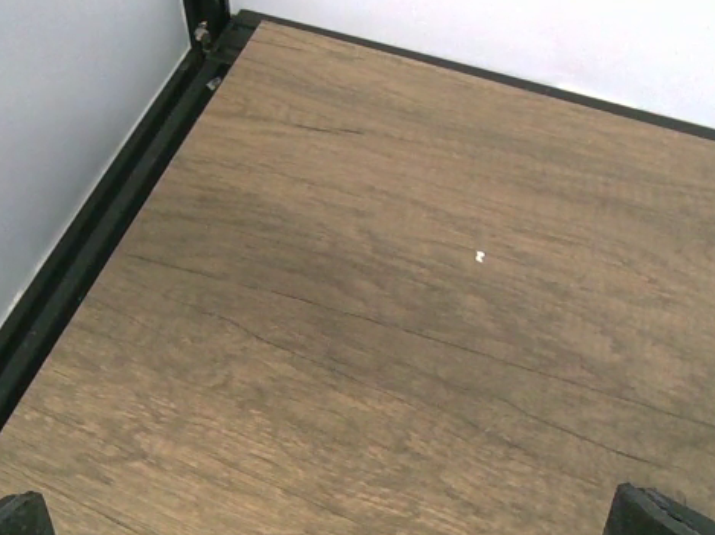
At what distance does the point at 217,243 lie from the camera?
1.217 feet

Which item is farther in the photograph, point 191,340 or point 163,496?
point 191,340

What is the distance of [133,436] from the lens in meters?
0.300

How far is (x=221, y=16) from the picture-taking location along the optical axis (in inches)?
20.81

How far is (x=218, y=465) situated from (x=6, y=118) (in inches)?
9.34

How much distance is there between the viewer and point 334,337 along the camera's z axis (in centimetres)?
34.2

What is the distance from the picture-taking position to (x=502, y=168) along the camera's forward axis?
42.5 centimetres

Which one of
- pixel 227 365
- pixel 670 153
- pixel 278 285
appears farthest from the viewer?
pixel 670 153

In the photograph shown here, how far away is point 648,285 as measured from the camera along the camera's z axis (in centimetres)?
38.1

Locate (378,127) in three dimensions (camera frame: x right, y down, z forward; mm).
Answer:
(15, -100, 437)

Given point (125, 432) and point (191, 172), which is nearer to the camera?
point (125, 432)

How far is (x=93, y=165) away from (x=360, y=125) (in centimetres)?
19.9

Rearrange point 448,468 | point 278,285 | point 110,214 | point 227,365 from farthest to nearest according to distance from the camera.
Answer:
point 110,214, point 278,285, point 227,365, point 448,468

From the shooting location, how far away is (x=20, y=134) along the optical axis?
35.8 cm

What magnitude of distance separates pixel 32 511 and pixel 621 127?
1.532 feet

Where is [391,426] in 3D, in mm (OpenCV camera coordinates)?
(18, 85, 316)

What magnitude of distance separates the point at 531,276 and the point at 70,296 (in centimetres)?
29.2

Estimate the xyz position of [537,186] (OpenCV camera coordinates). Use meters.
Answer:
(0.122, -0.054, 0.419)

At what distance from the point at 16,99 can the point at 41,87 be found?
0.024 m

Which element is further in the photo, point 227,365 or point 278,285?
point 278,285

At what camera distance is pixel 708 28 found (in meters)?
0.431

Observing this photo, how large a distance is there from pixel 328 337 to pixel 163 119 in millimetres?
256

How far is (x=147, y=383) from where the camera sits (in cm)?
31.7
